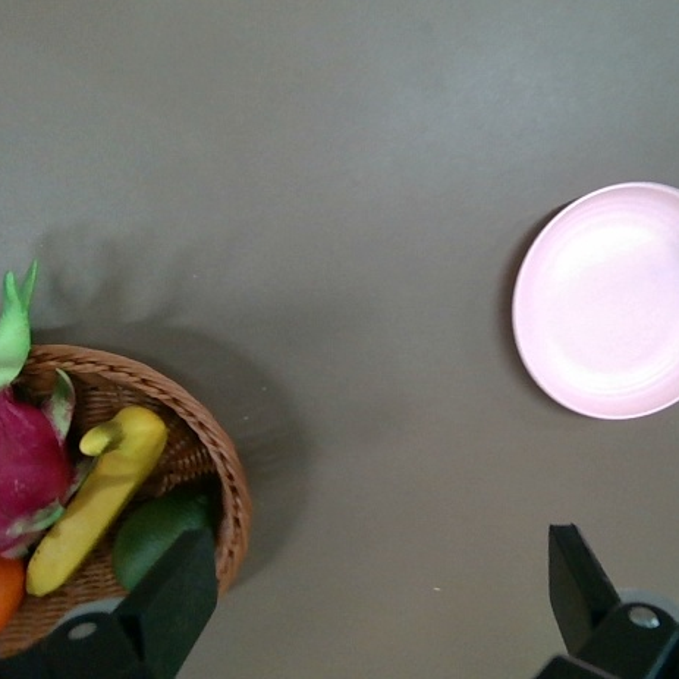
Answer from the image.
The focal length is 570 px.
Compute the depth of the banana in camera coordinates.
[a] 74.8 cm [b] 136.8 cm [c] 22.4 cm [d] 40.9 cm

d

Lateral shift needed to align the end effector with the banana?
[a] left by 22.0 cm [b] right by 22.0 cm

a

